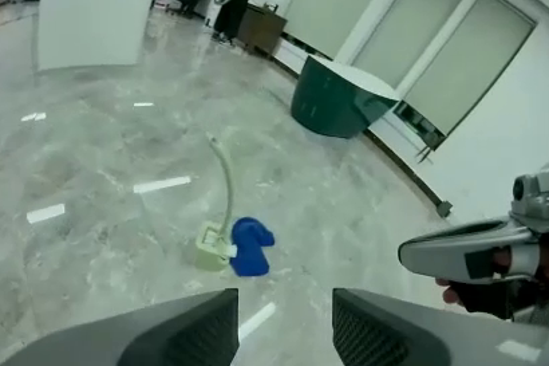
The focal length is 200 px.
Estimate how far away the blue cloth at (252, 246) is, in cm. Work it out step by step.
Real span ≈ 18.3 cm
Edge pixels: (251, 276), (253, 219)
Apparent span = √((253 - 251)² + (276 - 219)²) = 57 px
Depth = focal length × real span / apparent span = 200 × 18.3 / 57 = 64.2 cm
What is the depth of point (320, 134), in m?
1.734
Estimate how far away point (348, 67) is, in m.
1.971
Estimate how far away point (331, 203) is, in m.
1.096
